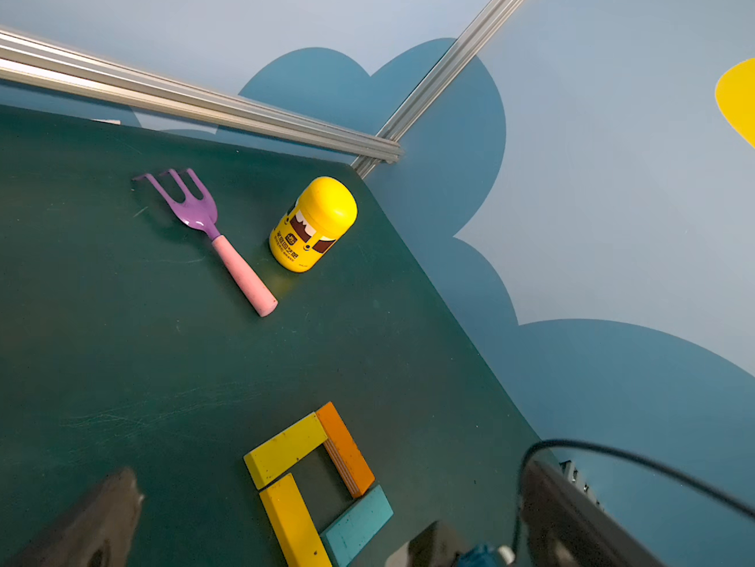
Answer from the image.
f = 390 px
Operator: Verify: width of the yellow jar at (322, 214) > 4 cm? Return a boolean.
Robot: true
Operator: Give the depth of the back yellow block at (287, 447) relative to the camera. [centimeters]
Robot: About 35.2 cm.
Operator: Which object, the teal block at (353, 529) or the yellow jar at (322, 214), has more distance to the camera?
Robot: The yellow jar is further away.
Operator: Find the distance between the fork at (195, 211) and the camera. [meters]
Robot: It's 0.433 m away.
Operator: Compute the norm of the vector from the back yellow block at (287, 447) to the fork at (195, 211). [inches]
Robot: Around 9.7 in, point to point.
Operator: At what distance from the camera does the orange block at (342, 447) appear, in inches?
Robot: I'd say 15.3 in.
